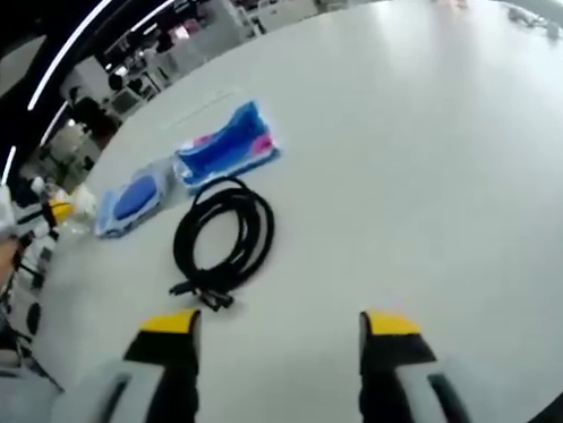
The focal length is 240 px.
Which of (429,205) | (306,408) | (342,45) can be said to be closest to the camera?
(306,408)

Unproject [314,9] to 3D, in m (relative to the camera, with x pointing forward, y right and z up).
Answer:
(3.202, 0.645, 3.753)

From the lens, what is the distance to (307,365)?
126 millimetres

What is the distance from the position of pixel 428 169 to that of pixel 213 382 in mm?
239

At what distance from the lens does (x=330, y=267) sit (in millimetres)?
161

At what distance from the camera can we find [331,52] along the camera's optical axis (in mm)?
388

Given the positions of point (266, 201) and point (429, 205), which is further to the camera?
point (266, 201)

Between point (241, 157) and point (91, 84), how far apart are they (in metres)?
5.884

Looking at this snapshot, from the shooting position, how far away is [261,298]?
167 mm

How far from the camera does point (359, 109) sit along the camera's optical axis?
0.248 meters

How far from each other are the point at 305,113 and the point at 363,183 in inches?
5.64

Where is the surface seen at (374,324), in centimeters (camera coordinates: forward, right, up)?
(8.7, 4.0, -4.8)

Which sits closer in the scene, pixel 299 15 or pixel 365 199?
pixel 365 199

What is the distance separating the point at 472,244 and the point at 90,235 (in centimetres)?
60.4

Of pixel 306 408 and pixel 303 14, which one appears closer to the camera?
pixel 306 408

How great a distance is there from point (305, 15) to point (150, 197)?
4.596 m

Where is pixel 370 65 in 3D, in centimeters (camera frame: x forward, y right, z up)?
(30.4, 14.3, 23.0)

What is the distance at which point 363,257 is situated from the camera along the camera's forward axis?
0.154m

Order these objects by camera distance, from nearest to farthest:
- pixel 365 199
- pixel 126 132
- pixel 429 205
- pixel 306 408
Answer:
pixel 306 408, pixel 429 205, pixel 365 199, pixel 126 132

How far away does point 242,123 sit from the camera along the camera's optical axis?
27.1 cm

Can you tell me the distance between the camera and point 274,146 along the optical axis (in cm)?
25.8

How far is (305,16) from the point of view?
10.513 ft

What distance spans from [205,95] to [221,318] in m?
0.531
